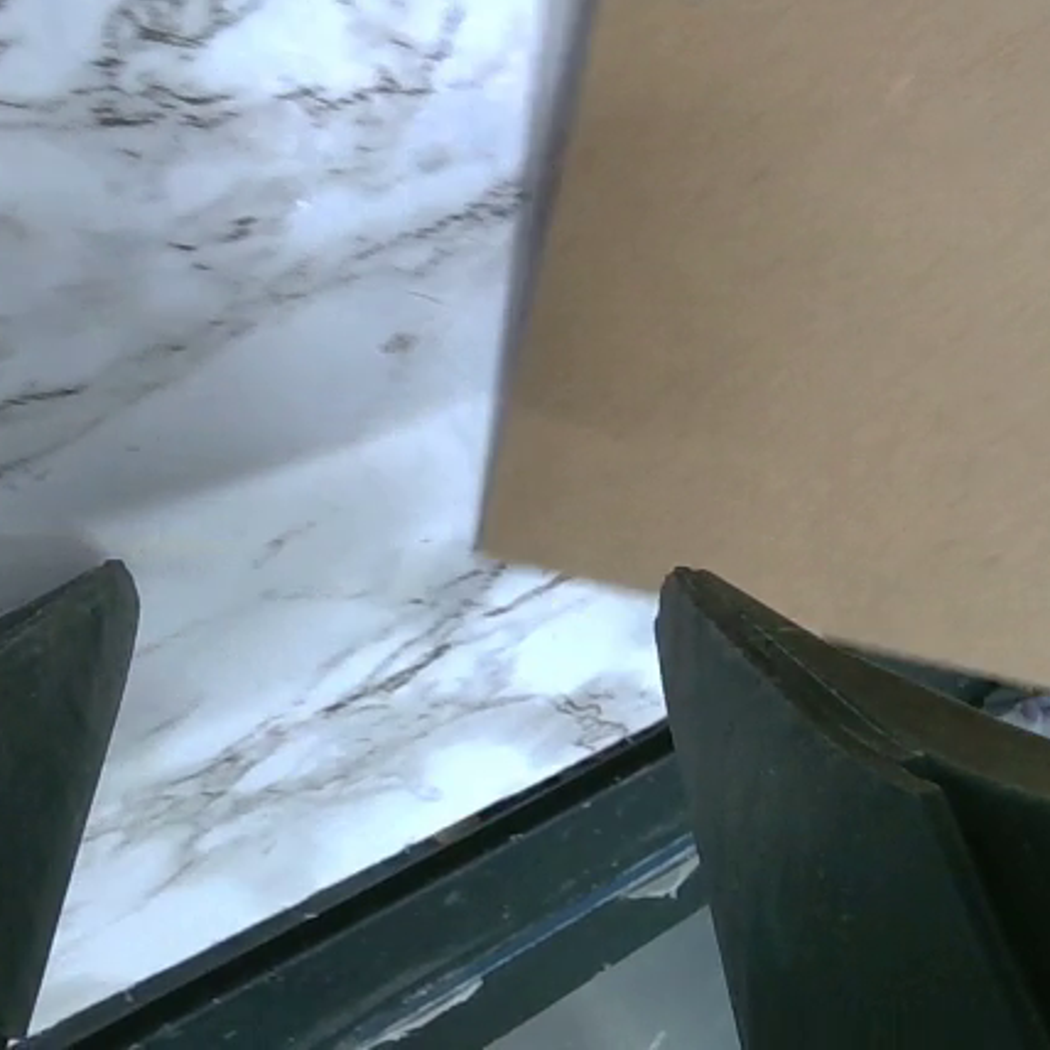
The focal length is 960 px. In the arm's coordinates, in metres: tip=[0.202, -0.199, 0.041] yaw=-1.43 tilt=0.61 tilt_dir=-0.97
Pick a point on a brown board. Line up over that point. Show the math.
Brown board: at (877, 241)
Going straight down, the gripper lands at: (317, 500)
Error right in the image ≈ 0.082 m
Error up in the image ≈ 0.043 m
Image right, in the arm's axes = (cos(yaw), sin(yaw)) = (cos(-1.43), sin(-1.43)) = (0.140, -0.990)
Image up, in the arm's axes = (-sin(yaw), cos(yaw)) = (0.990, 0.140)
Move = error right × image right + error up × image up = 0.082 × (0.140, -0.990) + 0.043 × (0.990, 0.140) = (0.054, -0.075) m
New position = tip + move = (0.202, -0.199) + (0.054, -0.075) = (0.256, -0.274) m
Length of the move = √(0.054² + (-0.075)²) = 0.092 m
Already lined up (within 0.02 m)? 0.092 ≥ 0.02, so no
